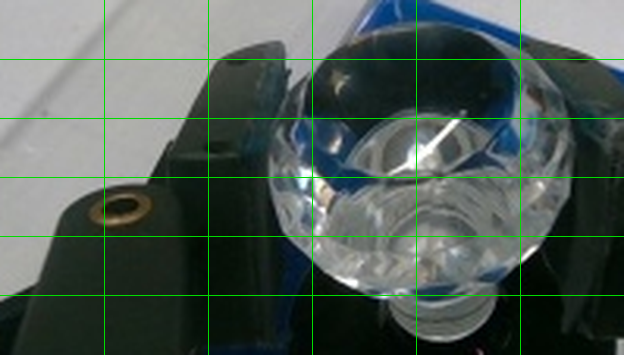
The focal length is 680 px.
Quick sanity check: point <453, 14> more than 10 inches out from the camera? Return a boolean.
false

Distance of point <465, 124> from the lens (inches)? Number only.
3

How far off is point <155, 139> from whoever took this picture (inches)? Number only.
7

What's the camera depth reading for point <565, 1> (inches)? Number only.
8

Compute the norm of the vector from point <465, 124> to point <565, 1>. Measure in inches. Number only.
5

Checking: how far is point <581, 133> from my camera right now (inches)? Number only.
3

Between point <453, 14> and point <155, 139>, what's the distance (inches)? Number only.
3

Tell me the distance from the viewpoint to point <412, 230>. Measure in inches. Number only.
3

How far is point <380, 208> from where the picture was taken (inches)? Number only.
3

